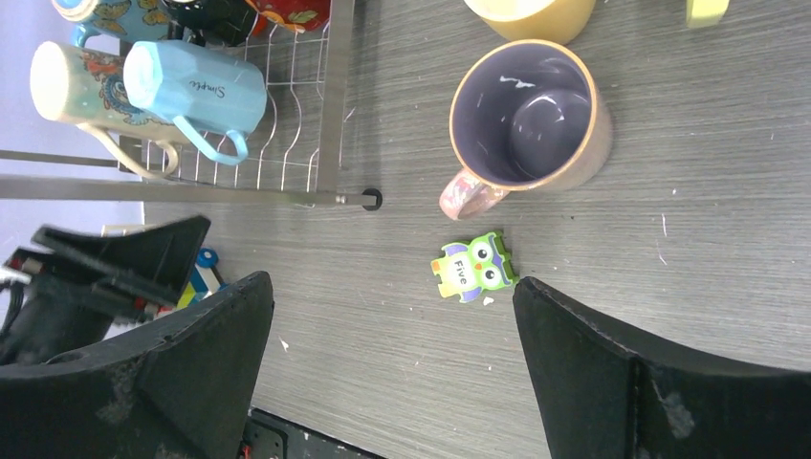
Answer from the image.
[request] If the yellow mug near 541,19 gets picked up only if it is not farther from the camera than the light blue mug near 189,83, does the yellow mug near 541,19 get picked up?
[reply] yes
[request] A time-of-flight sensor at the camera times light round trips. Which gives the longer round trip: the light blue mug near 189,83 or the yellow mug near 541,19?
[reply] the light blue mug
[request] Of the two sideways gaps around the light blue mug near 189,83, is the gap to the left border the larger one?
[reply] no
[request] Suppose the robot picks up the light blue mug near 189,83, then the yellow mug near 541,19. Which way does its hand move between the picks, right or left?
[reply] right
[request] If each half of the frame held a separate inventory, which half's inventory, left or right, would contain the purple-lined mug near 531,119?
[reply] right
